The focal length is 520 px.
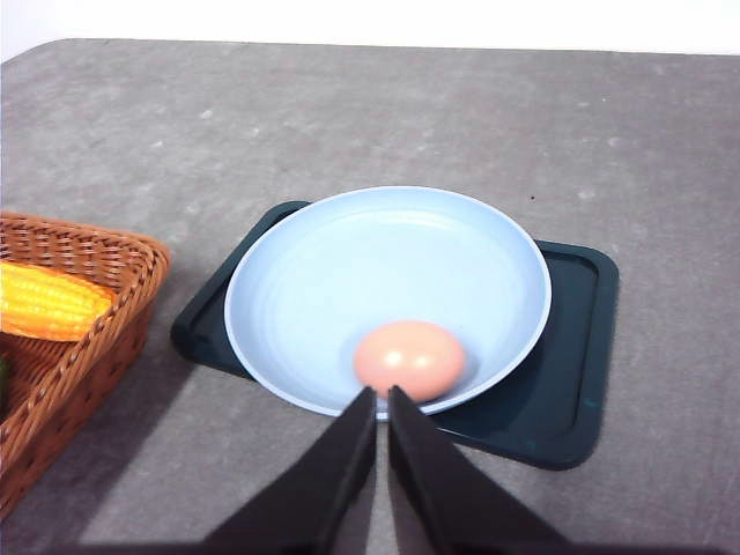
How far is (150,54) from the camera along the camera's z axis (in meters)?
0.743

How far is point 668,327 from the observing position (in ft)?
1.038

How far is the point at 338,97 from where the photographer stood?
58.4 centimetres

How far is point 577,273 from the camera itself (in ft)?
1.154

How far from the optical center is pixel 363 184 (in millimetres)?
460

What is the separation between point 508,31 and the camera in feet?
2.025

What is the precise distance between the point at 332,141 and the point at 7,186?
326 mm

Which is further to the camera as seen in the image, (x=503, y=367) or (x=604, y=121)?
(x=604, y=121)

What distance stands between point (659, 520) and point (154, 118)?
0.600 metres

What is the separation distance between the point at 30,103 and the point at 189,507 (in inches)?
24.73

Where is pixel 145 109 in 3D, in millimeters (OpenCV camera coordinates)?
(-275, -195, 615)

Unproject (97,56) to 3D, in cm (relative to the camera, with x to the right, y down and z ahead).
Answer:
(-41.2, -32.2, 76.7)

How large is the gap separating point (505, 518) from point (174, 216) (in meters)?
0.437

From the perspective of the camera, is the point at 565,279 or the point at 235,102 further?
the point at 235,102

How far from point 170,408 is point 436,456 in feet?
0.868

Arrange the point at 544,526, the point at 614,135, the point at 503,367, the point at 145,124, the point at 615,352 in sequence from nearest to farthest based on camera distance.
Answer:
the point at 544,526, the point at 503,367, the point at 615,352, the point at 614,135, the point at 145,124

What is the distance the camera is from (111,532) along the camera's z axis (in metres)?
0.261

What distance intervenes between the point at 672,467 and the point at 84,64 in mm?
846

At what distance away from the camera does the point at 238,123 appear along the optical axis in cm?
56.6

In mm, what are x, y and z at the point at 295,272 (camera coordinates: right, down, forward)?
(-59, -3, 366)

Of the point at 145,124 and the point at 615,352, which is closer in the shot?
the point at 615,352

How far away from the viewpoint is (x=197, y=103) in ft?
2.013

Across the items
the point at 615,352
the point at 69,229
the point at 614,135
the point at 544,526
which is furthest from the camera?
the point at 614,135
